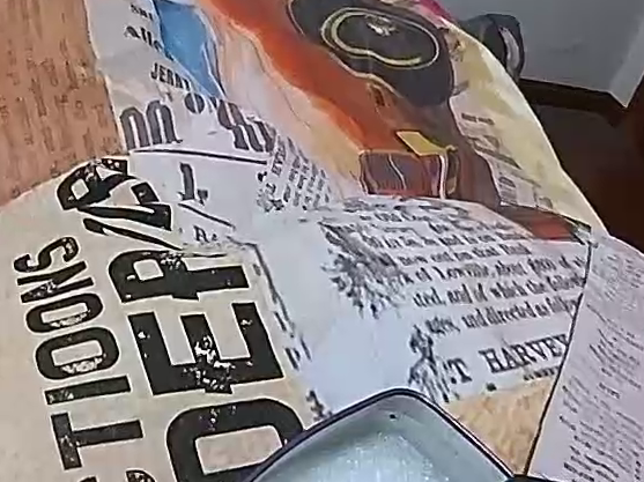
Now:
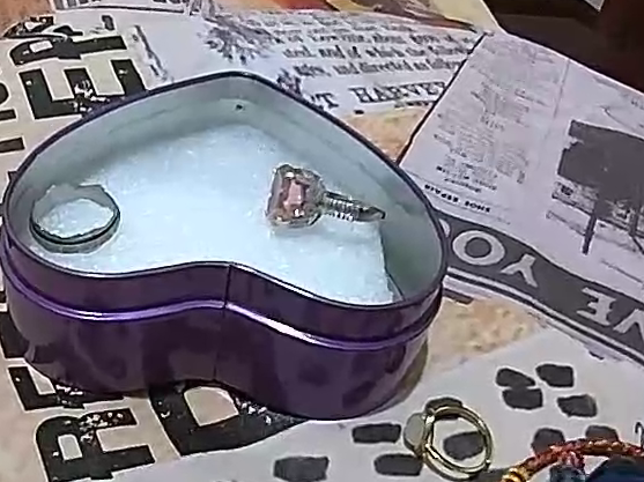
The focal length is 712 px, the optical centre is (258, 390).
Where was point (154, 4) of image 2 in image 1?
[236, 151]
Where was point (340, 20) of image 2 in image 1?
[455, 231]
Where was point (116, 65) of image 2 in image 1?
[238, 312]
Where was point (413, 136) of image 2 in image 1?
[542, 423]
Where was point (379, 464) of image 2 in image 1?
out of view
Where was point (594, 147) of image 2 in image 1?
out of view
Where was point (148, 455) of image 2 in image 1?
out of view
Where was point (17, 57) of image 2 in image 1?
[121, 282]
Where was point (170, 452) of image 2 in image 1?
out of view
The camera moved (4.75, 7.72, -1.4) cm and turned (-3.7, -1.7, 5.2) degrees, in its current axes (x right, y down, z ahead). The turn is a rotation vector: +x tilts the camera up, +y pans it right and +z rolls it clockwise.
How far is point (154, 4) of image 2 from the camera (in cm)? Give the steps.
In image 1: (236, 151)
Lens distortion: too large to triangulate
Depth ≈ 37.6 cm
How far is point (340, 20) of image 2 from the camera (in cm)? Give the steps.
In image 1: (455, 231)
Lens distortion: too large to triangulate
Depth ≈ 29.2 cm
